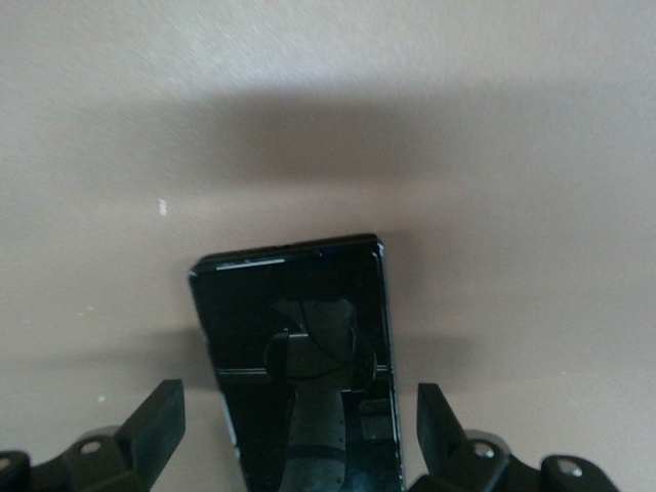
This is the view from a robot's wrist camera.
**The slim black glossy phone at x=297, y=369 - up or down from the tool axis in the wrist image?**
up

